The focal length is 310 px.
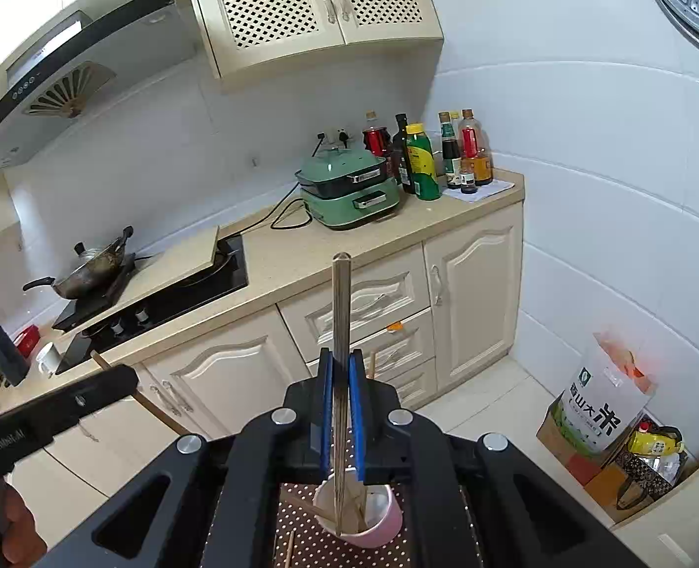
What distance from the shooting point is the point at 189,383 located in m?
0.701

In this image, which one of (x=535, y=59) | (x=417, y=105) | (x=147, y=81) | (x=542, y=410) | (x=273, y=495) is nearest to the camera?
(x=273, y=495)

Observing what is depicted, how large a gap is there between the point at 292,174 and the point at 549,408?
125.0 cm

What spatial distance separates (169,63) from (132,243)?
0.719 meters

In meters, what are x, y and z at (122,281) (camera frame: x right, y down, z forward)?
(-0.710, -0.006, 0.766)

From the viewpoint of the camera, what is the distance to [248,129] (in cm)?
97.2

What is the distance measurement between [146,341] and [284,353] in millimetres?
363

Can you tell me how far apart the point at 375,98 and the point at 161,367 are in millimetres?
1197

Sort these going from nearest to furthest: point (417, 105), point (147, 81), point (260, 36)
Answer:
point (260, 36) < point (147, 81) < point (417, 105)

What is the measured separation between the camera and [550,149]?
644 mm

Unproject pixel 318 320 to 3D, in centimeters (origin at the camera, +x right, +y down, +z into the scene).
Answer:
(-7.7, 9.1, 75.9)

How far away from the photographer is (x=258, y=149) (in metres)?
1.019

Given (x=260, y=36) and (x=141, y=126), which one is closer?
(x=260, y=36)

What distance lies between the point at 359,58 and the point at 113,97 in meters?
0.967

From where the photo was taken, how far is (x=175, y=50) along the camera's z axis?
64.9 centimetres

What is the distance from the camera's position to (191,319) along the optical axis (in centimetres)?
65.6

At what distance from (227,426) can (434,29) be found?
145.8 cm

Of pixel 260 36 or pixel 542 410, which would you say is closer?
pixel 260 36

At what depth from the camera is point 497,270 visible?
0.928 meters

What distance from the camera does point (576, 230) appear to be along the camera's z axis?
2.225ft

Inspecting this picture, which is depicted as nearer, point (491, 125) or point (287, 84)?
point (491, 125)

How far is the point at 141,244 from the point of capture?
1.006 meters

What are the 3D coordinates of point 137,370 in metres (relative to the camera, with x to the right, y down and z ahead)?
(-0.547, 0.227, 0.628)
